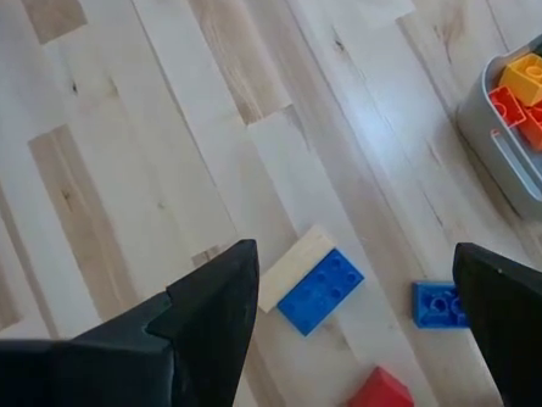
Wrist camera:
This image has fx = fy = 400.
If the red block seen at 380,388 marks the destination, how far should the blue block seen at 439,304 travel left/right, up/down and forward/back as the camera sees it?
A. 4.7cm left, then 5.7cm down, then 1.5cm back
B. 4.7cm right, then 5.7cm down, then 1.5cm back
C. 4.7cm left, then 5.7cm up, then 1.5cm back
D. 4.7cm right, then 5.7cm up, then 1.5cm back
A.
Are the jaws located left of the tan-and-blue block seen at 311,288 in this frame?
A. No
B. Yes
A.
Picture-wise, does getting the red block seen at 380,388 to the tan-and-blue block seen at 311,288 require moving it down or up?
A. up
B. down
A.
